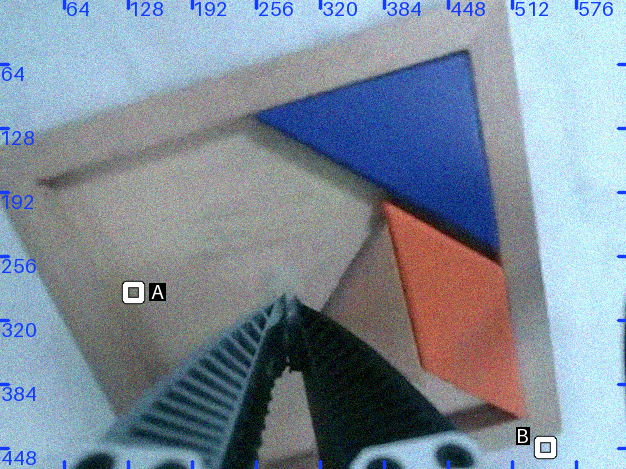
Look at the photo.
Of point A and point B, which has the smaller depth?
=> Point A
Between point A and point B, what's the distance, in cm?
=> 13.1 centimeters
